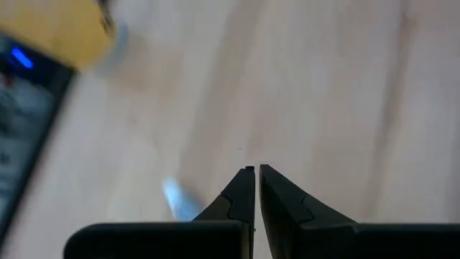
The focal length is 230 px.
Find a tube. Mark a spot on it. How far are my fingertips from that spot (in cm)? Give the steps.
Where the fingertips would meet: pixel (253, 172), depth ≈ 11.0 cm
Tube: pixel (178, 198), depth ≈ 25.7 cm
Forward = object depth − fingertip depth = 25.7 − 11.0 = 14.7 cm
Right of the fingertips ≈ -6.9 cm
Down from the fingertips ≈ 5.4 cm
Total distance = √(forward² + right² + down²) = √(14.7² + (-6.9)² + 5.4²) = 17.1 cm
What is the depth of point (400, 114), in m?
0.179
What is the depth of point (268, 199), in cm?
8.6
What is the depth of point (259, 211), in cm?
21.1
